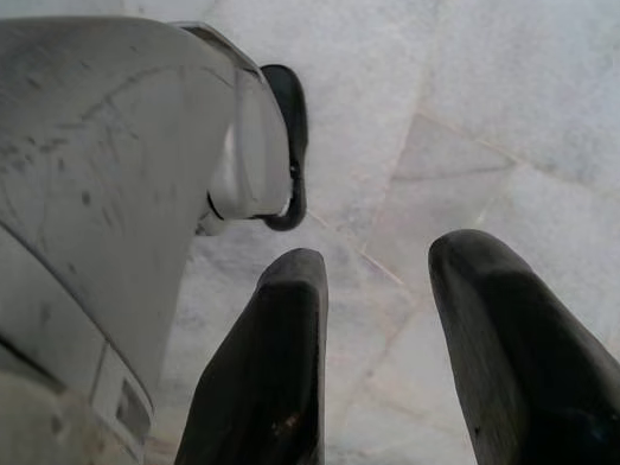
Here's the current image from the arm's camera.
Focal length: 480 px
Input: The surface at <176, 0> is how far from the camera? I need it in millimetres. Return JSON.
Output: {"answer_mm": 528}
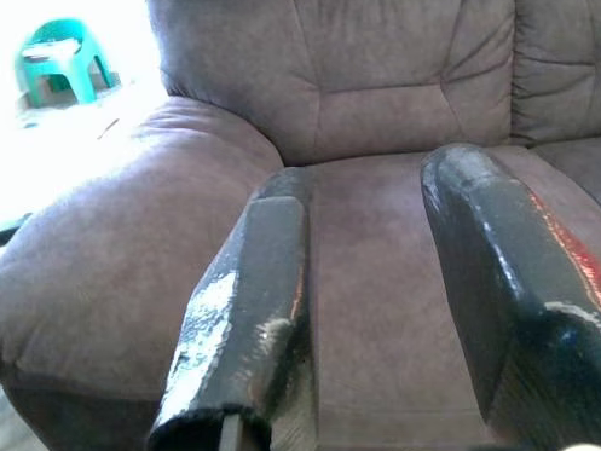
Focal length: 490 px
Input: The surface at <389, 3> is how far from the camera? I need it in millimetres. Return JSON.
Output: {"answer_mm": 862}
